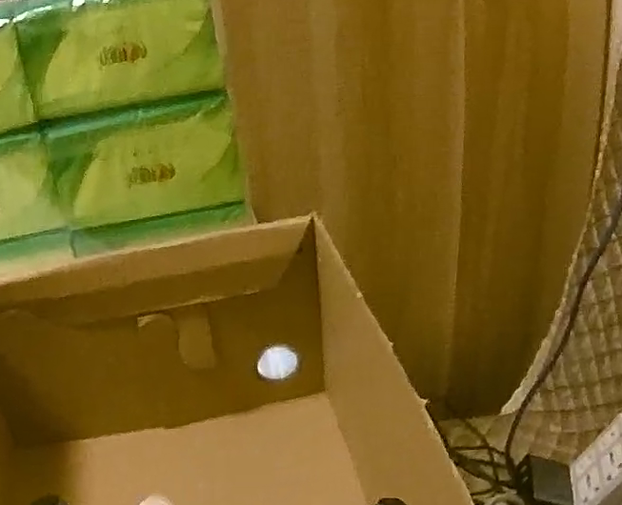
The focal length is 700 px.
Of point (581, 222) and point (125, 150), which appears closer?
point (125, 150)

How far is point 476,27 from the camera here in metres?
0.749

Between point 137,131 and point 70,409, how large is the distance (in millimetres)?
192

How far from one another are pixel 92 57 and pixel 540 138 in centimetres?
57.4

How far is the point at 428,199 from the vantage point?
0.836m

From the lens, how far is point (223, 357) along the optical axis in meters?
0.424

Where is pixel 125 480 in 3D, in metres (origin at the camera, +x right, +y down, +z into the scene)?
(-0.110, 0.135, 0.400)

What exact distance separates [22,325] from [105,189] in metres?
0.142

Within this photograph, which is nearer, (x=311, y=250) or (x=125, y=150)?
(x=311, y=250)

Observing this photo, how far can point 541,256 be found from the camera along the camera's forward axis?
0.926m

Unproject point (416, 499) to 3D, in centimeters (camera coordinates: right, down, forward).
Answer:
(4.5, 10.0, 28.0)

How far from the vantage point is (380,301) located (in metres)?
0.890

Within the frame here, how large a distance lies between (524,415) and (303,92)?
0.483m

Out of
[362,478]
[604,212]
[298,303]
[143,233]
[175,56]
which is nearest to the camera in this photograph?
[362,478]

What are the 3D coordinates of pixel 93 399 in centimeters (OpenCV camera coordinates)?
(-13.2, 8.9, 41.6)

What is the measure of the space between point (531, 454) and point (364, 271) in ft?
0.976

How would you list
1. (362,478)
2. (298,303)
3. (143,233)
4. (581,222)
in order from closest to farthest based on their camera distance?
(362,478), (298,303), (143,233), (581,222)

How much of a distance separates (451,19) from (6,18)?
0.476m

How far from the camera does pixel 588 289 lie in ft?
2.594

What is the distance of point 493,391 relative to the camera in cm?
102.3

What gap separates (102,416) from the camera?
0.424 metres

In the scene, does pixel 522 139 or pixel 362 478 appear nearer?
pixel 362 478

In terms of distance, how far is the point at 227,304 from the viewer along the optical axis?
406 millimetres
